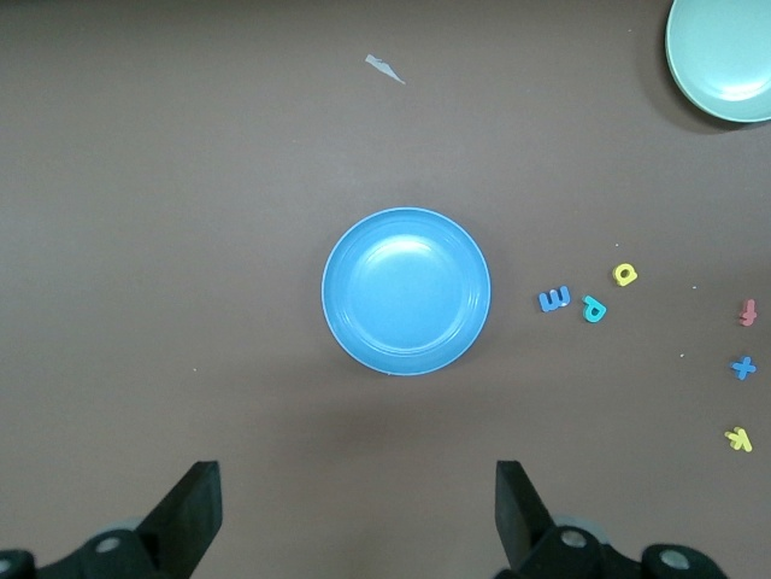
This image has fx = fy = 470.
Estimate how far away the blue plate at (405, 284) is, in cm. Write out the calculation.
Real span: about 19.6 cm
Edge pixels: (322, 291), (489, 291)
Span in pixels = 489 - 322 = 167 px
Depth = focal length * real span / span in pixels = 470 * 19.6 / 167 = 55.2 cm
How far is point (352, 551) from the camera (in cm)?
60.0
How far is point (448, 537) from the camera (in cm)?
60.0
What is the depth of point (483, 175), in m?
0.561
